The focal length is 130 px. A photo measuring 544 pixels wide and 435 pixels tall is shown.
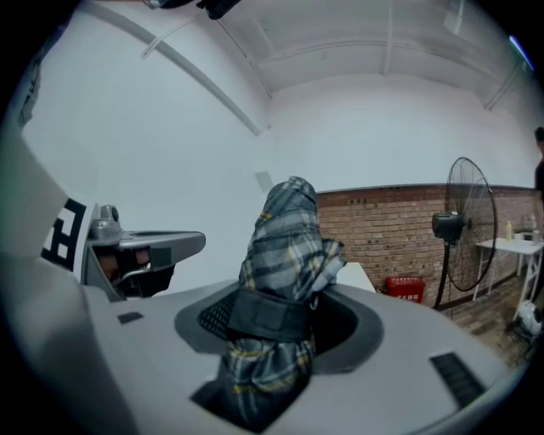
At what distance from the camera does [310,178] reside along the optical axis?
49.57 inches

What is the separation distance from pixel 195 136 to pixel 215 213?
0.517 m

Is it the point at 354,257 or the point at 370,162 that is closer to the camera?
the point at 370,162

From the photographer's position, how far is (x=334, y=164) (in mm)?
1166

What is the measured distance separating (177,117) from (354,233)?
169.4 cm

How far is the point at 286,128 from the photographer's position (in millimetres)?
1414

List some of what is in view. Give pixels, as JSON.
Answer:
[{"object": "folded plaid umbrella", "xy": [285, 256]}]

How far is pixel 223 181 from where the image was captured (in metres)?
0.874

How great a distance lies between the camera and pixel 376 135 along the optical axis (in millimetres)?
995

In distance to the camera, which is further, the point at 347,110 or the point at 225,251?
the point at 347,110

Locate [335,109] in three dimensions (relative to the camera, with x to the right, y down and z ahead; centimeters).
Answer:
(72.0, -129.1, 118.4)

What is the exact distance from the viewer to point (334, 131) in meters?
1.178

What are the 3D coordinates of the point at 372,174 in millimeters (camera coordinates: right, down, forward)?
(924, -401, 1012)

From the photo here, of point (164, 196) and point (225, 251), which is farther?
point (225, 251)

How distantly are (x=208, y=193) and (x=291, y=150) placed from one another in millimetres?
1053

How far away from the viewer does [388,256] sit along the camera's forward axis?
1016 millimetres

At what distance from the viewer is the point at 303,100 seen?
135.5 centimetres

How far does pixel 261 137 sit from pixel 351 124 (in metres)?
1.024
